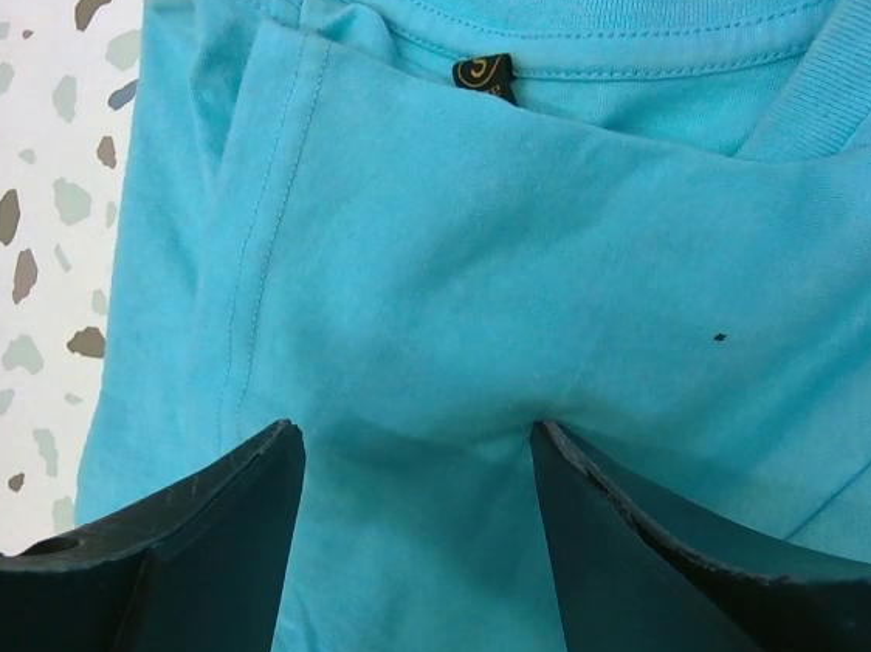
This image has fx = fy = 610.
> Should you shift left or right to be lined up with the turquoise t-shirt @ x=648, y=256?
Right, judging by the image.
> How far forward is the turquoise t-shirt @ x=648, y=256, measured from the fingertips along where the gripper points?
18 mm along the approach axis.
